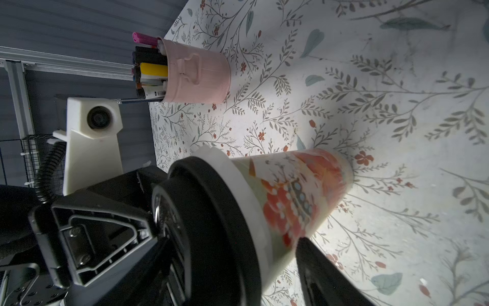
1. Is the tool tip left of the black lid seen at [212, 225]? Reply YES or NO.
NO.
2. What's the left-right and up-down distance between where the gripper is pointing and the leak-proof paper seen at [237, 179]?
Left 0.0 cm and up 3.9 cm.
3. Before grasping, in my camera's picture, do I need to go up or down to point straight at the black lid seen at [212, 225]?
Up.
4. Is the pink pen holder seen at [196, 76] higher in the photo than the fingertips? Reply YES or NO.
YES.
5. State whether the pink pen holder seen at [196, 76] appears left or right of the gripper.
Left.
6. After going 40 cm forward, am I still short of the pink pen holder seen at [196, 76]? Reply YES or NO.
NO.
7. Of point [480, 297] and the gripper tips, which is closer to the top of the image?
The gripper tips.
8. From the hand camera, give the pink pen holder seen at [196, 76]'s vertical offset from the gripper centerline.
Up 6.3 cm.
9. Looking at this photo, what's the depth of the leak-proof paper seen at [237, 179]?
8.3 cm.
